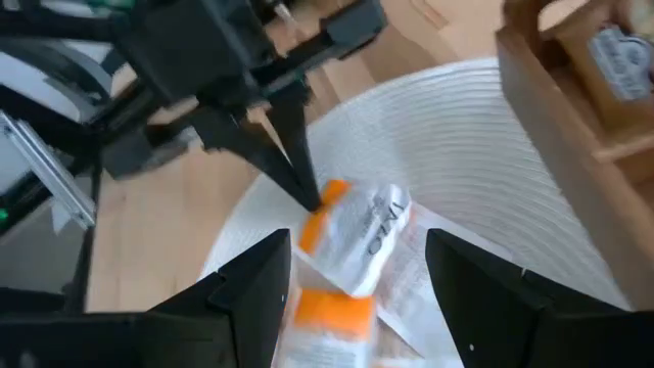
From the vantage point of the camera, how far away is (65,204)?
15.01 inches

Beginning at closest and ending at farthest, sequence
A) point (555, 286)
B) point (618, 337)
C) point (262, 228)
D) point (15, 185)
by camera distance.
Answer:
1. point (618, 337)
2. point (555, 286)
3. point (262, 228)
4. point (15, 185)

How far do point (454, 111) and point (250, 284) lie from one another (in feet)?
0.610

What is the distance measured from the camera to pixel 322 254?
0.689 ft

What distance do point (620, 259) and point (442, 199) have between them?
0.272ft

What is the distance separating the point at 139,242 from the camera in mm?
321

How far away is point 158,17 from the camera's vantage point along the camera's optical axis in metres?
0.127

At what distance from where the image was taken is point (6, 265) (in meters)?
2.282

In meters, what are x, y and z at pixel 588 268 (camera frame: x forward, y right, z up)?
(0.147, 0.115, -0.037)

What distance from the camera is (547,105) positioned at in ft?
0.451

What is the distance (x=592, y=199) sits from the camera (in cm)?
12.9

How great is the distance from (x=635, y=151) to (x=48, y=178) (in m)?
0.506

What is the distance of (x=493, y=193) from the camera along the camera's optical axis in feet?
0.588

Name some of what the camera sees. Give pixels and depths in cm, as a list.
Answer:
- held packet (358, 230): 20.8 cm

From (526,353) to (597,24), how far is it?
15.1 centimetres

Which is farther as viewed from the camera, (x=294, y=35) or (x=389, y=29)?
(x=294, y=35)

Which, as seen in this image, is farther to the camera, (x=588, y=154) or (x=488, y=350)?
(x=588, y=154)

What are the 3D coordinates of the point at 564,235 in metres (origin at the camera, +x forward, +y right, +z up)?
(0.156, 0.111, -0.024)
